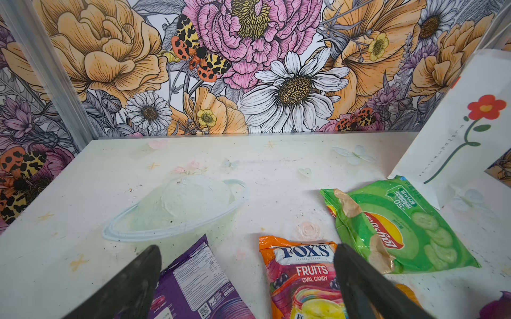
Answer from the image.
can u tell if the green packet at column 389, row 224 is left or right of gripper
Right.
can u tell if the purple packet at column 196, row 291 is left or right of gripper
Left.
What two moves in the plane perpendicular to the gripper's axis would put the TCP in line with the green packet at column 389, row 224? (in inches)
10.4 inches to the right, 6.7 inches down.
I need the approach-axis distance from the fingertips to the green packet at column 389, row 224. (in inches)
Around 7.0 inches.
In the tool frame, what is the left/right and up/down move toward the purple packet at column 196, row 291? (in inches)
2.6 inches to the left, 6.6 inches down.
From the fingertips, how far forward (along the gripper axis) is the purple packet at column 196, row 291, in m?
Around 0.072 metres.
